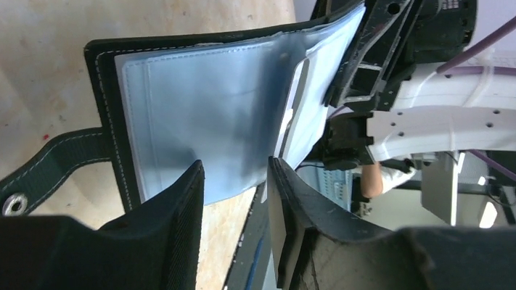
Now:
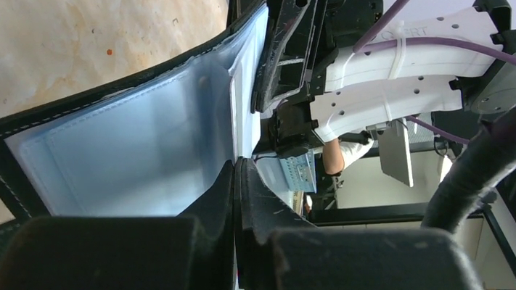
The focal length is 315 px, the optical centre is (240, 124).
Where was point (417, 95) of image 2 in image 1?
[490, 129]
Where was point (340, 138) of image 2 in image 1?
[382, 163]
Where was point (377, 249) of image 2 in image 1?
on the gripper
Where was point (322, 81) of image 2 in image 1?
[392, 97]
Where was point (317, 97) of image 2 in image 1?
[377, 114]
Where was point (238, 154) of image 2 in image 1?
moved
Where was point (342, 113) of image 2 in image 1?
[401, 134]
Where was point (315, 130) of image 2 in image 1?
[369, 147]
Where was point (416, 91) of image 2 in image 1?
[488, 125]
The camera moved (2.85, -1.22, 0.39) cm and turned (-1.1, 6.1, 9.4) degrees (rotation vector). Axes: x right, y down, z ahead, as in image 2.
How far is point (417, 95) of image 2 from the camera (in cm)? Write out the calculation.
Match in image 1: (490, 129)
Lens distortion: small
With the camera's turn undone = (490, 129) rotated by (1.1, -6.1, -9.4) degrees = (437, 87)
Parallax in x = 437 - 417 = 20 px
Pixels from centre = 437 - 240 = 197 px
Depth = (focal length * move right - pixels from centre * move ahead) / parallax = (315 * 2.85 - 197 * 0.39) / 20 = (897.75 - 76.83) / 20 = 820.92 / 20 = 41.0 cm
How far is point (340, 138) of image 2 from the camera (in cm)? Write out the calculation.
Match in image 1: (382, 163)
Lens distortion: small
With the camera's turn undone = (382, 163) rotated by (1.1, -6.1, -9.4) degrees = (347, 135)
Parallax in x = 347 - 340 = 7 px, too small to triangulate
Depth by eye ≈ 159.8 cm
